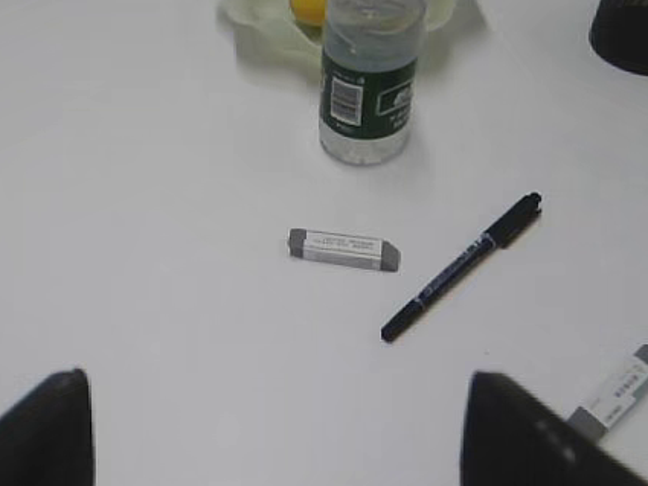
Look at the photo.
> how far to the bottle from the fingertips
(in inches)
approx. 13 inches
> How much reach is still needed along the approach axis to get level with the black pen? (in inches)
approx. 12 inches
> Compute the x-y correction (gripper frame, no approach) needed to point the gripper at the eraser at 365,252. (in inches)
right 2 inches, down 4 inches
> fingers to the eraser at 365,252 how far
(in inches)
approx. 13 inches
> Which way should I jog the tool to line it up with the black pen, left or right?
right
